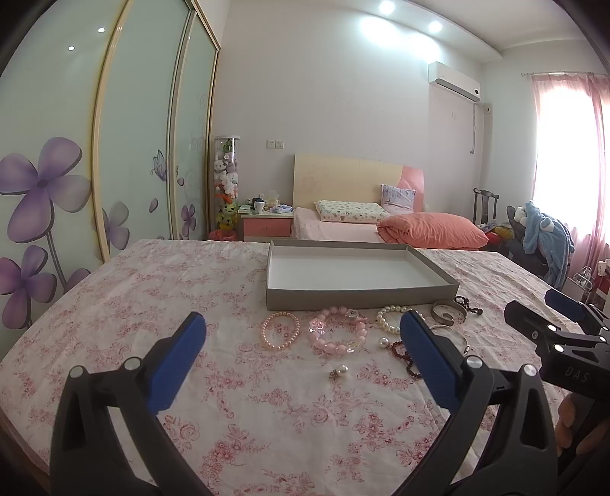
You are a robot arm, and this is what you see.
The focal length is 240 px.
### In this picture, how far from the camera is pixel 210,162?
211.9 centimetres

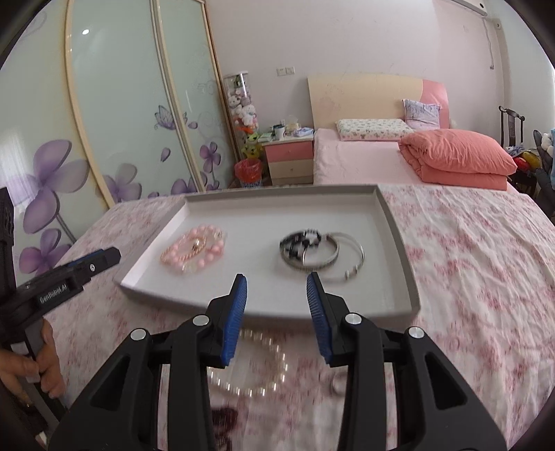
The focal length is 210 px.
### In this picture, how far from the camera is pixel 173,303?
17.6 centimetres

